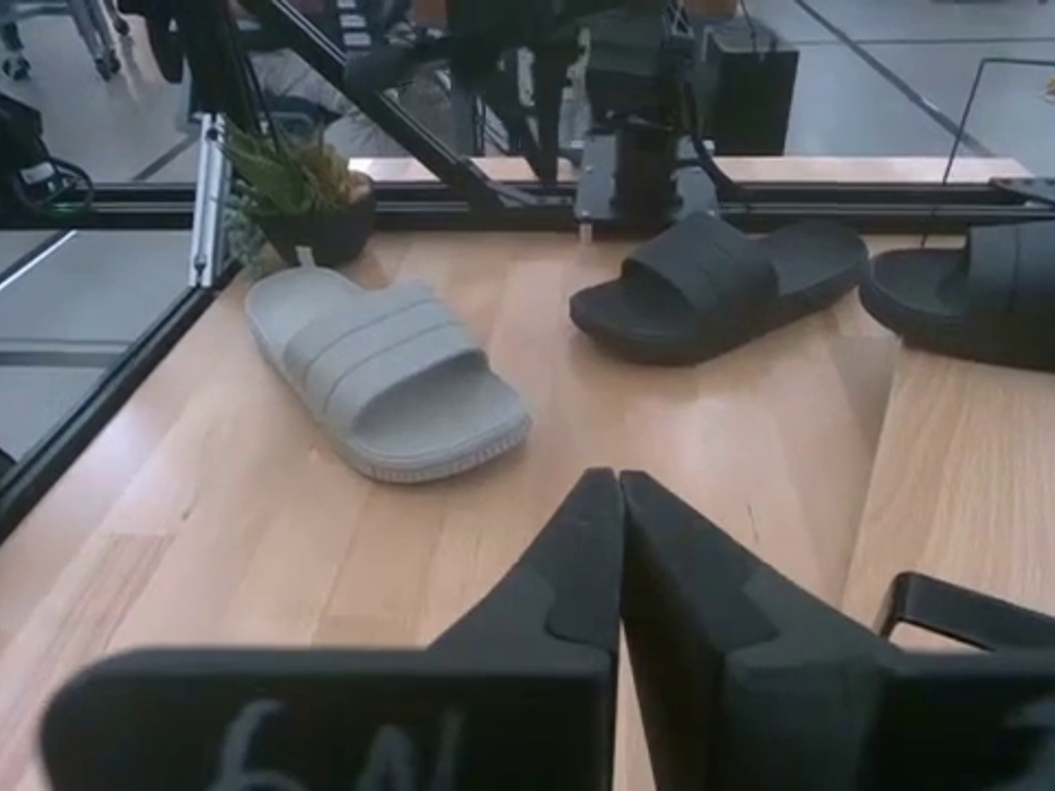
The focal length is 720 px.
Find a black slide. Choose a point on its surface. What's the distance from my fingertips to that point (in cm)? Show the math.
Where the fingertips would meet: pixel (624, 518), depth ≈ 10.9 cm
Black slide: pixel (711, 286), depth ≈ 47.0 cm
Ahead = object depth − fingertip depth = 47.0 − 10.9 = 36.1 cm
Right of the fingertips ≈ 9.2 cm
Down from the fingertips ≈ -9.1 cm
Straight-line distance = √(ahead² + right² + down²) = √(36.1² + 9.2² + (-9.1)²) = 38.3 cm
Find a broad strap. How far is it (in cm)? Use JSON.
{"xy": [1047, 264], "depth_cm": 38.2}
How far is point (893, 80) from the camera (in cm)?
373.6
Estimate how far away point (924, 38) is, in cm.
421.1
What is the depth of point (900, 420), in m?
0.371
